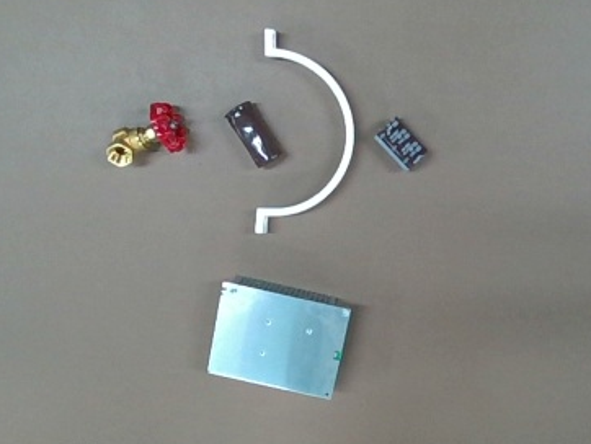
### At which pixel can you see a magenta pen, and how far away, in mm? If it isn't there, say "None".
None

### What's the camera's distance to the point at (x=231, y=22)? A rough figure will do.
633 mm

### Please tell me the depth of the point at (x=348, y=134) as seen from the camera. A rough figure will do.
620 mm

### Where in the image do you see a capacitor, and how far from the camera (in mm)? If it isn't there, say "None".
(x=253, y=134), 620 mm

